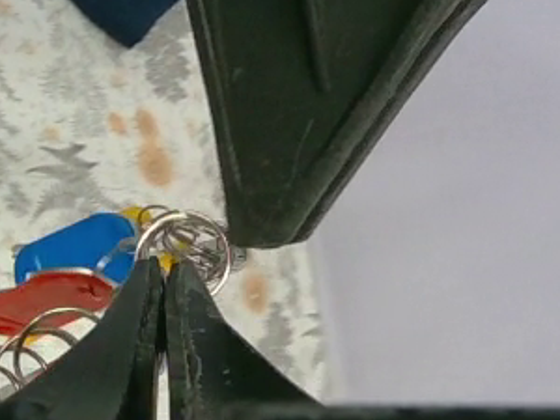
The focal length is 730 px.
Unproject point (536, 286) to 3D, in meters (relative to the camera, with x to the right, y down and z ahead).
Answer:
(0.238, 0.071, 0.731)

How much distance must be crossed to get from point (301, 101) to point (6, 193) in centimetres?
45.5

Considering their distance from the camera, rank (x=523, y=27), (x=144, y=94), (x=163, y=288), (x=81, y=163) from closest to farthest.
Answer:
(x=163, y=288), (x=81, y=163), (x=144, y=94), (x=523, y=27)

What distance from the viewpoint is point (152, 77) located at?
0.72 m

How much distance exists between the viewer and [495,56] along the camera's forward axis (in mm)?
785

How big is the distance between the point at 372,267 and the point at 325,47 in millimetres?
705

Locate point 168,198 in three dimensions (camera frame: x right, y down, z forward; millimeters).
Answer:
(-107, -11, 696)

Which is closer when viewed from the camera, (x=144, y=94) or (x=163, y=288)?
(x=163, y=288)

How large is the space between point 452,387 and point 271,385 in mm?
720

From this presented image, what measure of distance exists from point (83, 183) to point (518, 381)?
1.462ft

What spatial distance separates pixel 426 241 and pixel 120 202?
13.30 inches

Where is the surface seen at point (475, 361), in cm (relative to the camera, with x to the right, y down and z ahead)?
(18.8, 14.8, 75.6)

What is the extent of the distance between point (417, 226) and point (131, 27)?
367 mm

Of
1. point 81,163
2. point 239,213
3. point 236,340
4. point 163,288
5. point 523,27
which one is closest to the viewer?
point 236,340

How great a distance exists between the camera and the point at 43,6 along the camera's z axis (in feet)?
2.07

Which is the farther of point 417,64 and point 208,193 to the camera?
point 208,193

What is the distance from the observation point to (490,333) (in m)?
0.75

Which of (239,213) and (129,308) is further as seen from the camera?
(239,213)

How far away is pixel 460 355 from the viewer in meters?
0.77

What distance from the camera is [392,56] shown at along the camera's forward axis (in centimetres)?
14.2

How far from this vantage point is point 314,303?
33.11 inches

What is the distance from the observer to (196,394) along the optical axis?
82mm

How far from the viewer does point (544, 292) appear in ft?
2.38
